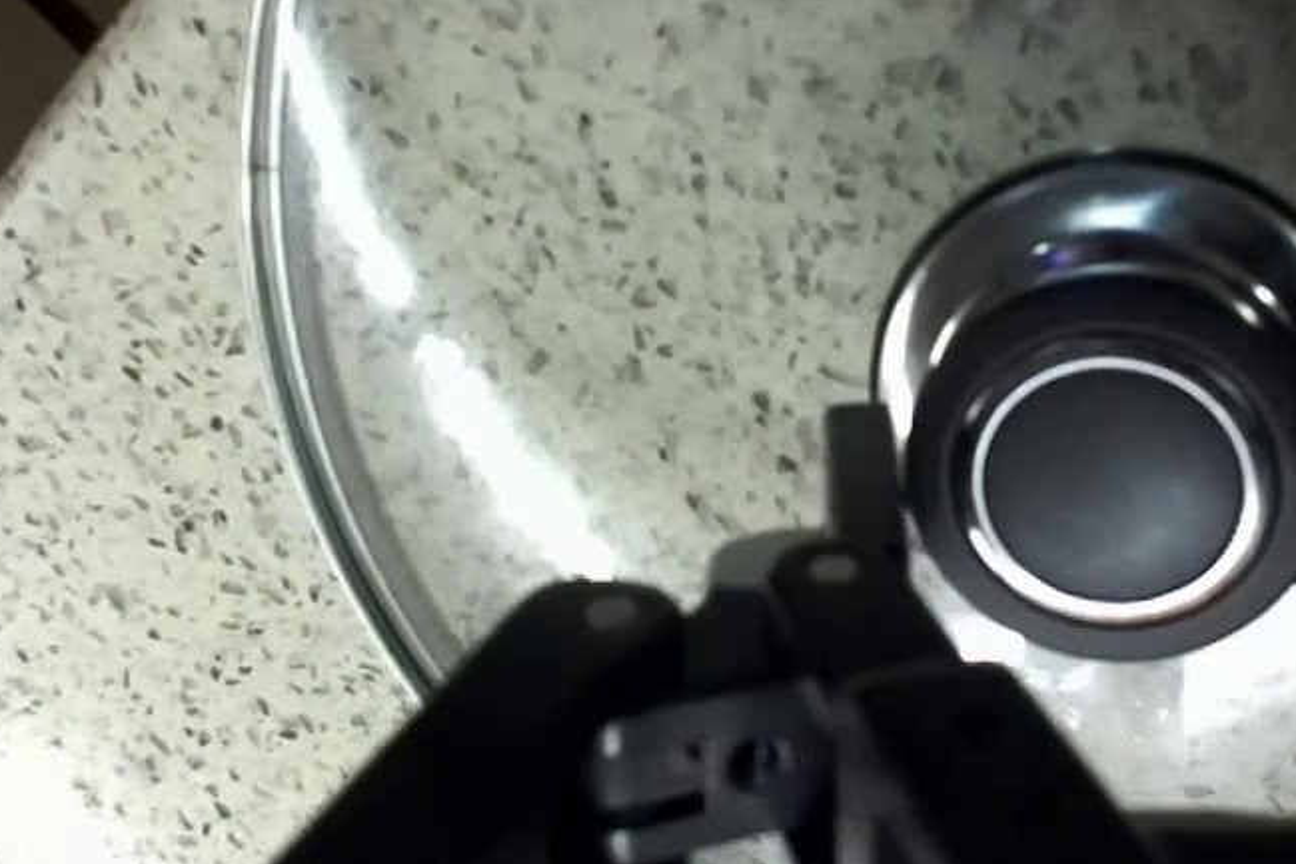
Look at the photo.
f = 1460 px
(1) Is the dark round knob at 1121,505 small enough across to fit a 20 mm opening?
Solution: no
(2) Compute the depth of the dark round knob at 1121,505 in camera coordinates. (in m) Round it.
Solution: It's roughly 0.16 m from the lens.
